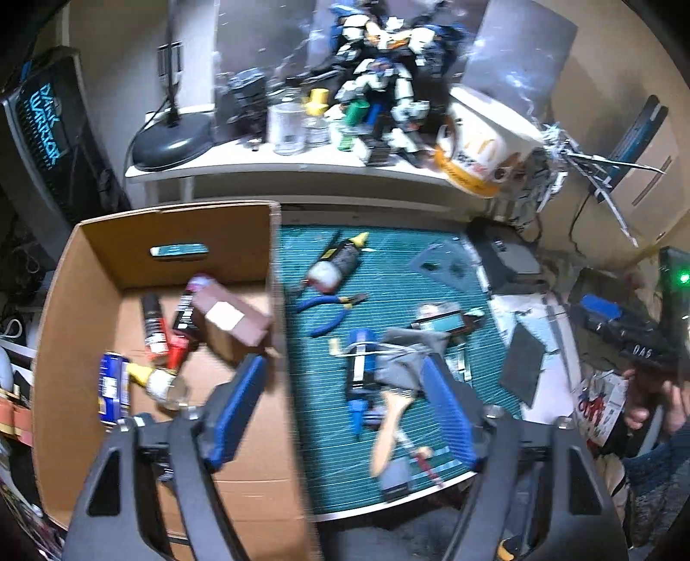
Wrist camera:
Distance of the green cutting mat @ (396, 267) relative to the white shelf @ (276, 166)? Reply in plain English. I'd say 26 centimetres.
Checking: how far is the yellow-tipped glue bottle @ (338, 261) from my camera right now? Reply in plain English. It's roughly 38 centimetres from the lens.
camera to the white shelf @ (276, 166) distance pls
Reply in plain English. The camera is 32 centimetres from the white shelf @ (276, 166).
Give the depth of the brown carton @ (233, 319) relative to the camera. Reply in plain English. That's 25 centimetres.
